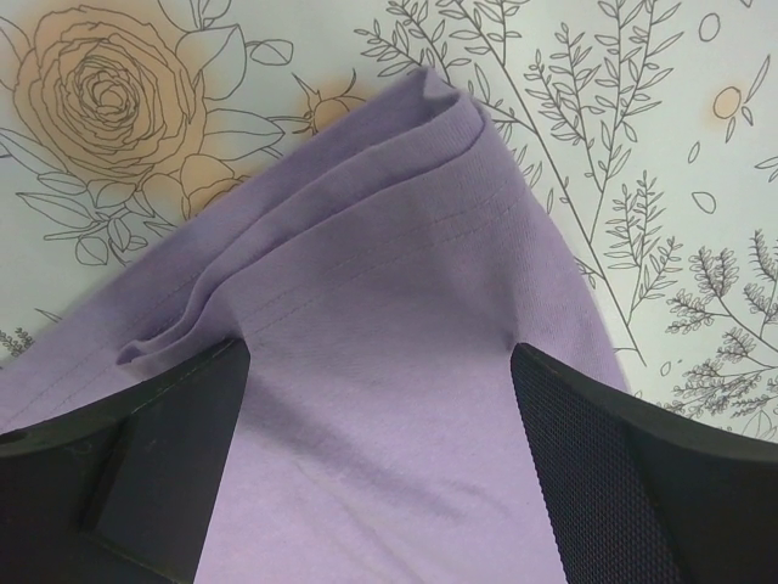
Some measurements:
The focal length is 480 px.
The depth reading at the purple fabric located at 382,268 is 14.1 cm.
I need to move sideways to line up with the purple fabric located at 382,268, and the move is 0.2 cm right.
